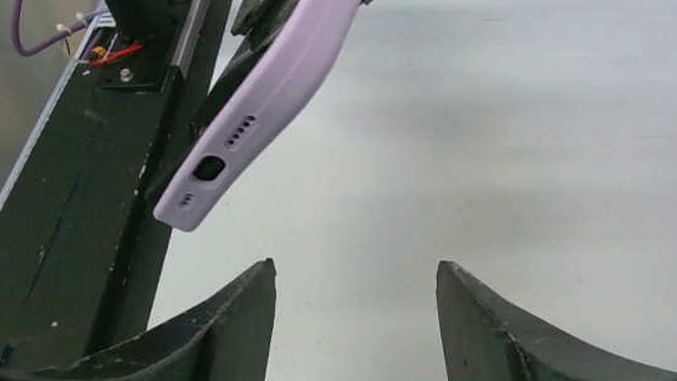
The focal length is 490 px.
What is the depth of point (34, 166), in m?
0.465
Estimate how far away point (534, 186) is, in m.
0.432
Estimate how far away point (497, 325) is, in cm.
9.5
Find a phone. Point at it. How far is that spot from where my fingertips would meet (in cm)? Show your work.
Where the fingertips would meet: at (355, 273), depth ≈ 14.9 cm
Phone: at (296, 62), depth ≈ 9.6 cm
Forward = object depth - fingertip depth = 9.6 - 14.9 = -5.3 cm
Right of the fingertips ≈ -1.1 cm
Down from the fingertips ≈ -4.8 cm
Distance = √(forward² + right² + down²) = √((-5.3)² + (-1.1)² + (-4.8)²) = 7.2 cm
